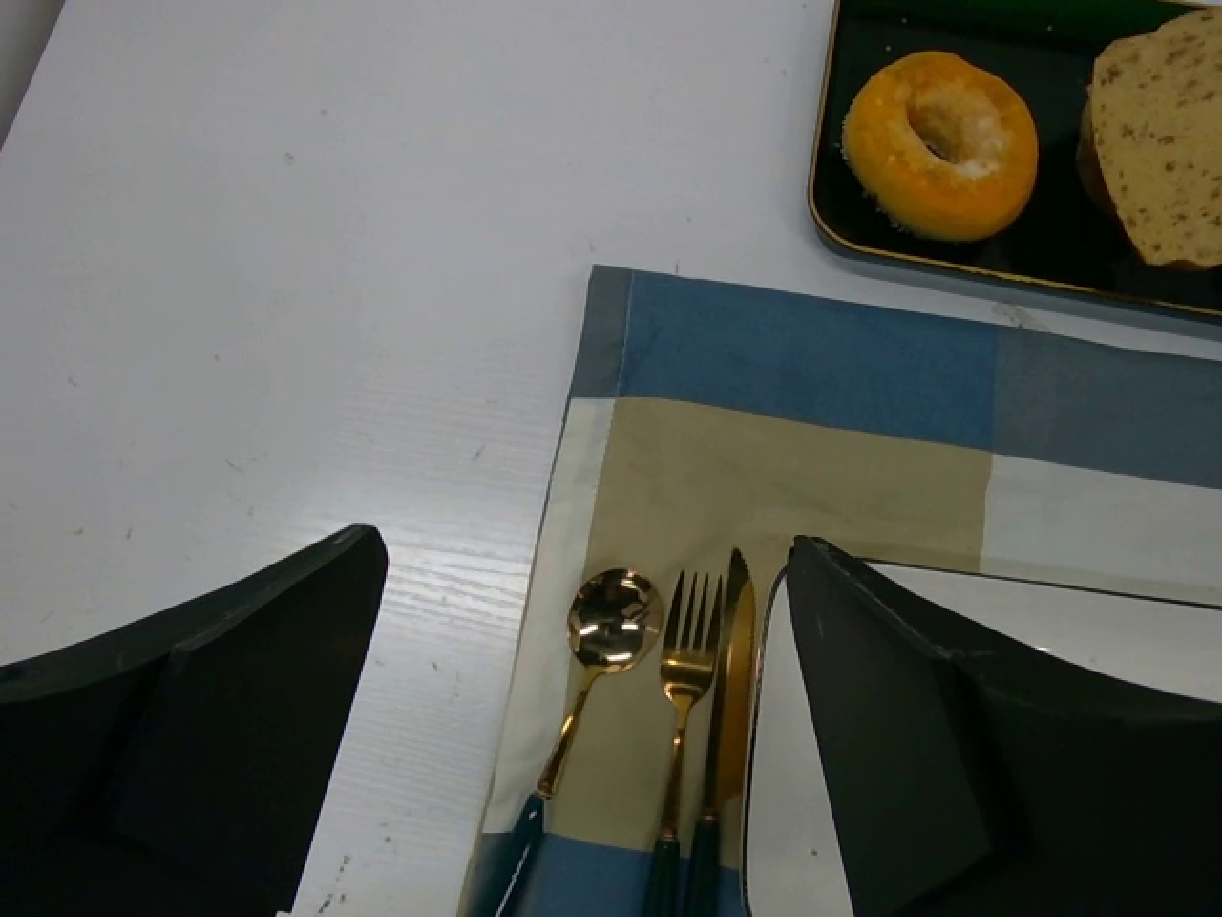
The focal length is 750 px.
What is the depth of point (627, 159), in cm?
39.5
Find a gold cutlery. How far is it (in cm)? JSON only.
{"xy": [694, 631], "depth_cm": 33.0}
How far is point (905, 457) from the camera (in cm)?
34.4
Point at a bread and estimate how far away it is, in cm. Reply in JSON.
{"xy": [1152, 119], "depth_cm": 34.3}
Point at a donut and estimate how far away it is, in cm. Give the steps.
Location: (940, 144)
Edge pixels: (873, 75), (1015, 217)
Size in the image = √((1015 - 873)² + (217 - 75)²) = 201 px
True size ≈ 9.8 cm
Distance = focal length × true size / size in the image = 750 × 9.8 / 201 = 36.6 cm
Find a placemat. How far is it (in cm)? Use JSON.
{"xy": [749, 419], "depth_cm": 34.7}
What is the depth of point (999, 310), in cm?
37.1
